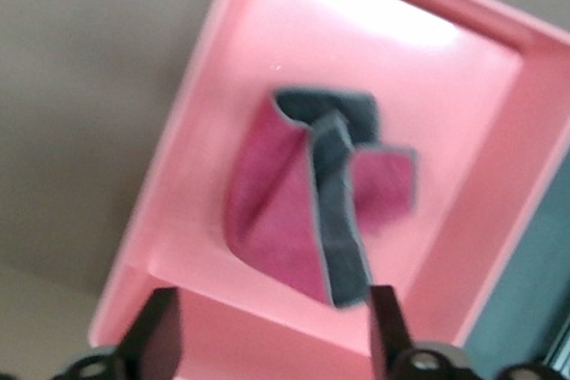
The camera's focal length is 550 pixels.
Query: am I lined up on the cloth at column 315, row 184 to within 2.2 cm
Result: no
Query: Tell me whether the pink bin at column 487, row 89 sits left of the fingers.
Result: no
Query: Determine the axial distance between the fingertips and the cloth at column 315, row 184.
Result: about 26.5 cm
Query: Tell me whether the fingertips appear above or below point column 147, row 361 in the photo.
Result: above
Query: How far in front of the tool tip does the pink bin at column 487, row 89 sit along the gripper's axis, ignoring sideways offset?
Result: about 29.1 cm
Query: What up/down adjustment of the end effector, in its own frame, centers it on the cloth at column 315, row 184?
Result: 3.0 cm down
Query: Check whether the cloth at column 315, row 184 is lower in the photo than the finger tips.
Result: no
